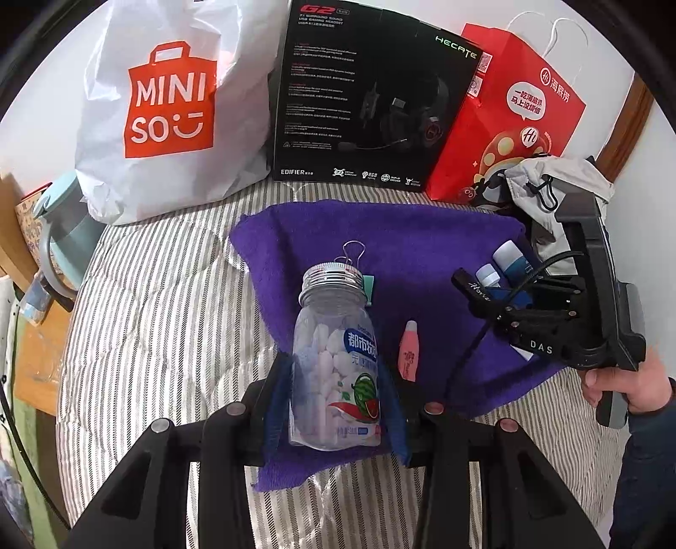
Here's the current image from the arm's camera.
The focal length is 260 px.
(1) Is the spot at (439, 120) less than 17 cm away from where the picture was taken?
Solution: no
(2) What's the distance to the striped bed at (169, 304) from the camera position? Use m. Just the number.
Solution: 0.196
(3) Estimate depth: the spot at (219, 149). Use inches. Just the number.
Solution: 7.7
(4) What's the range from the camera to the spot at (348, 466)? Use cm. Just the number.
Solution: 15.4
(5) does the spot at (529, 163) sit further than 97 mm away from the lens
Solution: yes
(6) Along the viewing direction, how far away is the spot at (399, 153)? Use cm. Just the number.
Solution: 28.4
